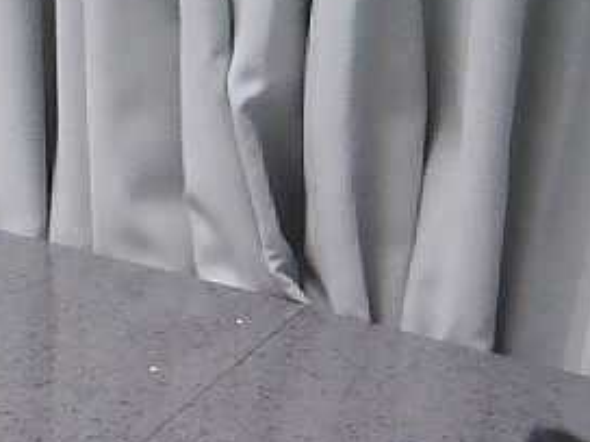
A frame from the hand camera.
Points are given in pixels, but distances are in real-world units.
the spot at pixel (358, 282)–the spot at pixel (7, 5) distance = 31 cm.
measured distance the spot at pixel (105, 315) to the spot at pixel (172, 76) = 17 cm.
the spot at pixel (105, 315) distance to camera = 64 cm.
the spot at pixel (7, 5) z distance from camera = 72 cm.
